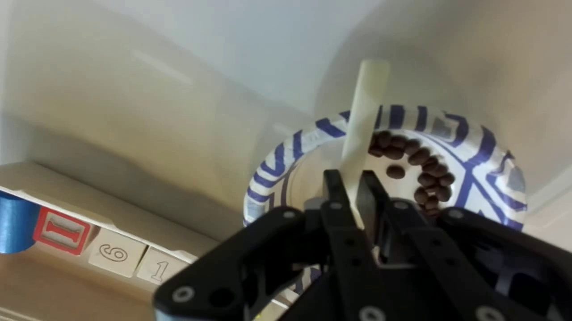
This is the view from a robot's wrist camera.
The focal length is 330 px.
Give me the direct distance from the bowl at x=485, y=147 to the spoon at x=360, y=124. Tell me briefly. About 61 millimetres apart.
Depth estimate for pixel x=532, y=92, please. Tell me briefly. 172 millimetres.
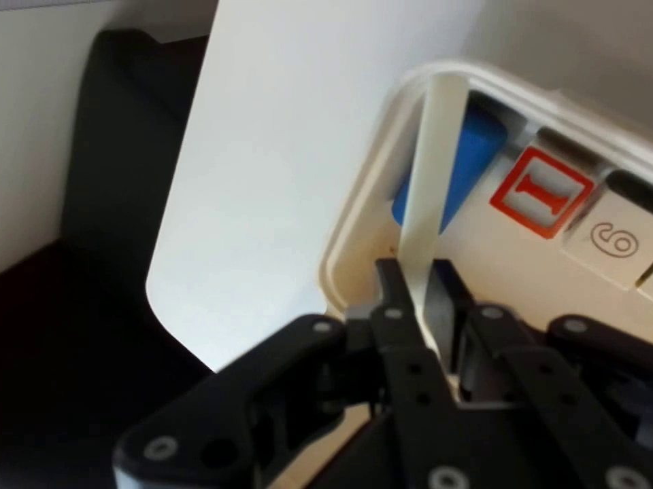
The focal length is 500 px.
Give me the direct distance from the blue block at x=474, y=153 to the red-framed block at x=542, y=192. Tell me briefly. About 33 millimetres apart.
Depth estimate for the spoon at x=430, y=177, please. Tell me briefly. 155 millimetres.
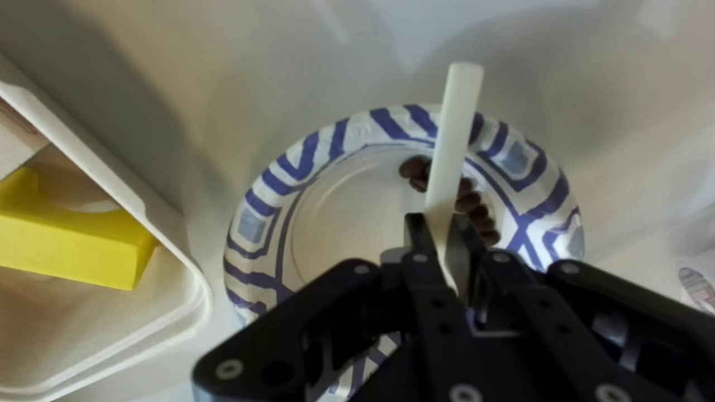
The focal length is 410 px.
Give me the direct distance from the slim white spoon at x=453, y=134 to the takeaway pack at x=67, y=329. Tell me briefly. About 215 millimetres apart.
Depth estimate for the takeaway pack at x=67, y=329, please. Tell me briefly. 211 millimetres.
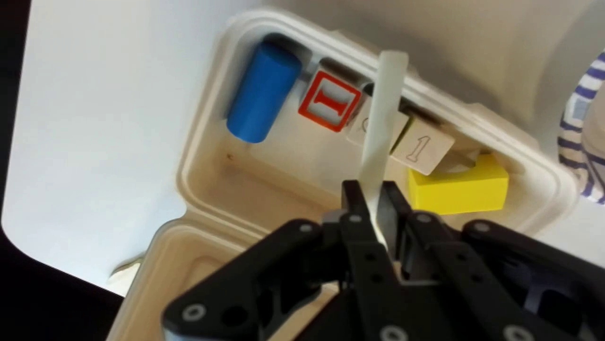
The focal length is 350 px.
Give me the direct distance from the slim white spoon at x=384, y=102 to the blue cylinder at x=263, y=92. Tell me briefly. About 92 millimetres apart.
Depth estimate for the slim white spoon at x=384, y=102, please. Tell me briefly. 152 millimetres.
